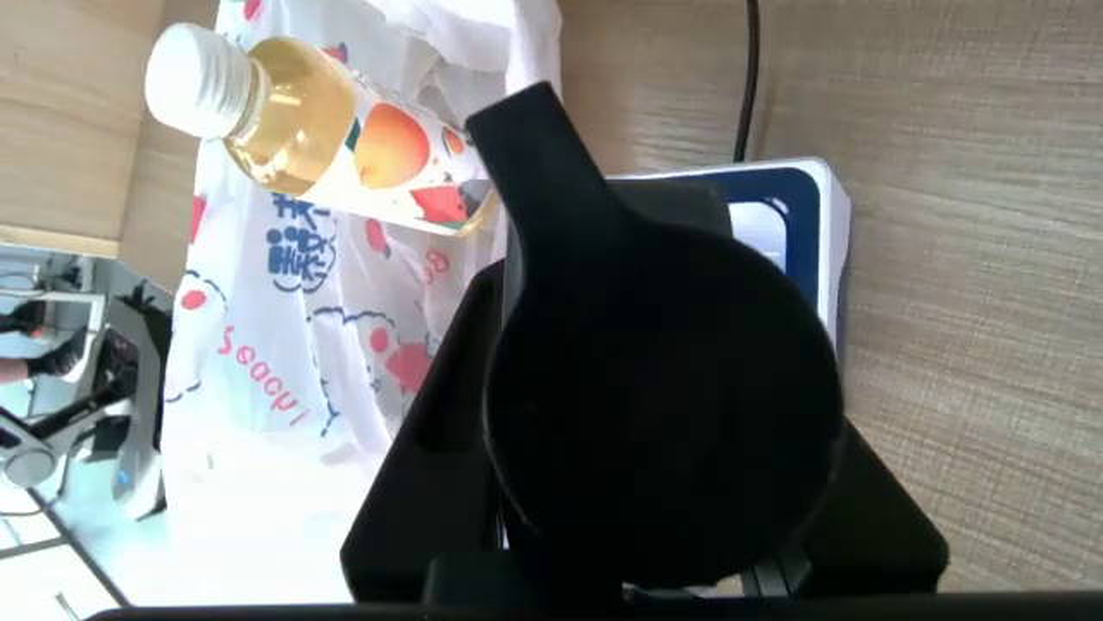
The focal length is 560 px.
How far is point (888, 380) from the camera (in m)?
0.236
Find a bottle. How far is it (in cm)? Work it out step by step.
Position in the image: (347, 149)
Endpoints: (283, 192), (352, 70)
Size in the image = sqrt((352 - 283)**2 + (192 - 70)**2) = 140 px
Actual size ~ 6.3 cm
Depth = focal length * actual size / size in the image = 560 * 6.3 / 140 = 25.2 cm
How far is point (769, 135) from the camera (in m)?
0.270
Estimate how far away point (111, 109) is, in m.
0.602
